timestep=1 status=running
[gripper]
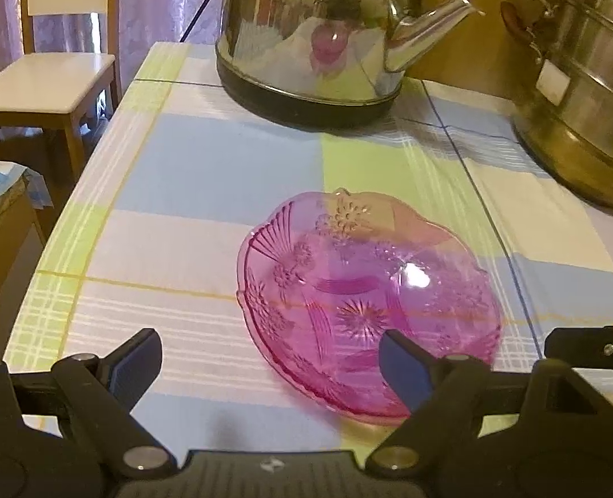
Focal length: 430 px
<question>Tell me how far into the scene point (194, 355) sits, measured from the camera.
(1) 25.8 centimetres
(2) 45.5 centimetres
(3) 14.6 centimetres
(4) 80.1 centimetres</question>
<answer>1</answer>
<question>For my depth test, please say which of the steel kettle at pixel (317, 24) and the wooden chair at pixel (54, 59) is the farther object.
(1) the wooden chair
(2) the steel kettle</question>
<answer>1</answer>
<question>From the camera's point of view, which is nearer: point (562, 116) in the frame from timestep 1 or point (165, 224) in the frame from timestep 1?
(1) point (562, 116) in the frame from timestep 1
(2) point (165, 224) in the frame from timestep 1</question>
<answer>2</answer>
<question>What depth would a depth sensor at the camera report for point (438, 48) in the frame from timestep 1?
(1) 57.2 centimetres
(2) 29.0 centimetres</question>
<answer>1</answer>
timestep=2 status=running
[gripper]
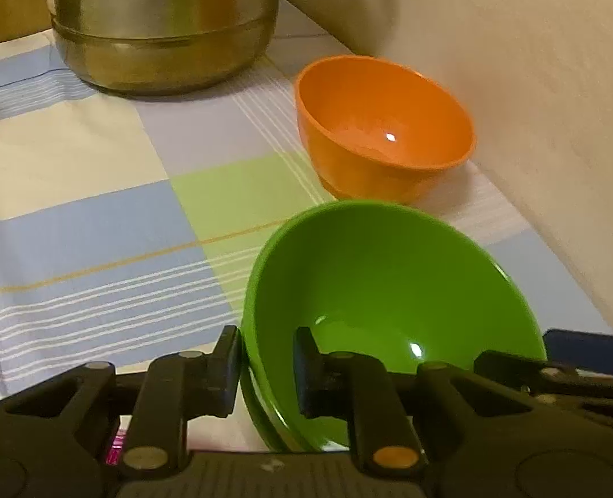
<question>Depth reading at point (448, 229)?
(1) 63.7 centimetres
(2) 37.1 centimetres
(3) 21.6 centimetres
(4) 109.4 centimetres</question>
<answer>3</answer>
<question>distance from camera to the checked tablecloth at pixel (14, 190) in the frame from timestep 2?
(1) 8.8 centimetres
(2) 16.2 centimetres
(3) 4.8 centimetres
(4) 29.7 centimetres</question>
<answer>4</answer>
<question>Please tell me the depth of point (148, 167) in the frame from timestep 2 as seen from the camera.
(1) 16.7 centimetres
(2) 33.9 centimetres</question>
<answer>2</answer>
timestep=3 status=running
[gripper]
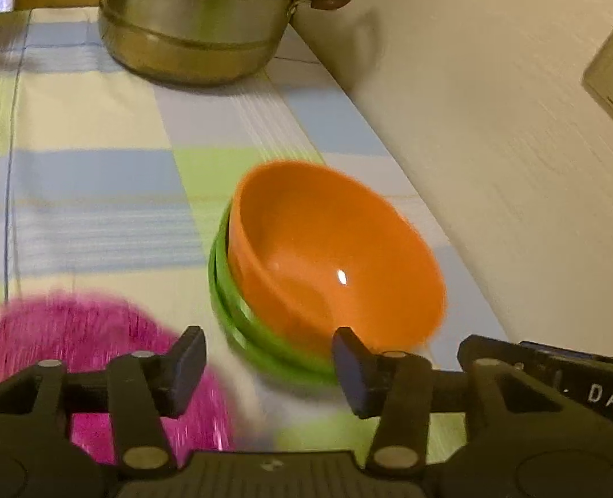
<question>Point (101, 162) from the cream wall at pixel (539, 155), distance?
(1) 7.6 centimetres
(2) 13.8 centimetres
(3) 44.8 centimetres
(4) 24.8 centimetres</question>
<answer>3</answer>
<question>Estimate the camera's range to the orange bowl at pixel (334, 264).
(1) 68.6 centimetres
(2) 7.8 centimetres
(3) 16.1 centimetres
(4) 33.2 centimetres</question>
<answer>4</answer>
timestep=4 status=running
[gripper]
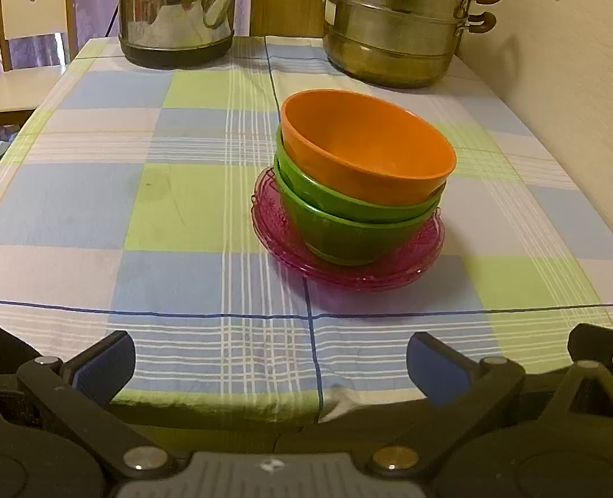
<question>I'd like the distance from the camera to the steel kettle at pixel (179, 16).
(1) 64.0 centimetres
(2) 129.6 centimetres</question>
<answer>1</answer>
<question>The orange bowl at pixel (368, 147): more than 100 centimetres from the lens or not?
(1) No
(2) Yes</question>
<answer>1</answer>
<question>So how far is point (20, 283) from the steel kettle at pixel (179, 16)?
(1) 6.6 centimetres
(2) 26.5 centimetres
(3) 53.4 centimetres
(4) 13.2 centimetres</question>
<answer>3</answer>
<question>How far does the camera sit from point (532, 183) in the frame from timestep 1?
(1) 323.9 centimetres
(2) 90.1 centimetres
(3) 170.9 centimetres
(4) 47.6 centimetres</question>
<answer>4</answer>
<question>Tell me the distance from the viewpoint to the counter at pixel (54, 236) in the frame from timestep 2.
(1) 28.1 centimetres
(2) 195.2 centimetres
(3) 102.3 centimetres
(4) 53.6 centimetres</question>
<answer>1</answer>
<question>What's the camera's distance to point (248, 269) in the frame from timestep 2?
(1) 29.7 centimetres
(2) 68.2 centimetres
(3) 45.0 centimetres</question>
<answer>1</answer>
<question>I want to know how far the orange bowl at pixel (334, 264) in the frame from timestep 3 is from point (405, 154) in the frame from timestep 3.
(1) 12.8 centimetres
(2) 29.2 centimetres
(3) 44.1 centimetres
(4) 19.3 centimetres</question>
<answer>2</answer>
